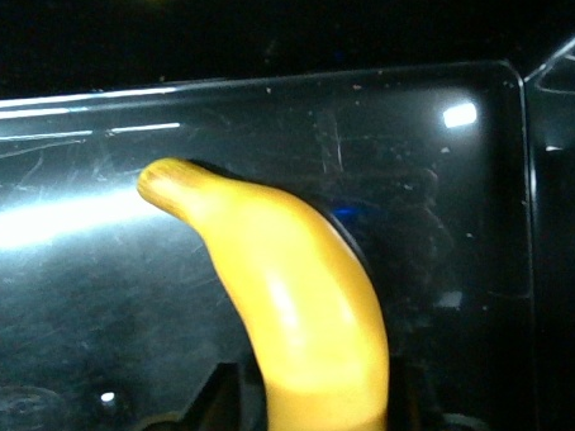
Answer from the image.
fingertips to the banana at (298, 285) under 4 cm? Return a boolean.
False
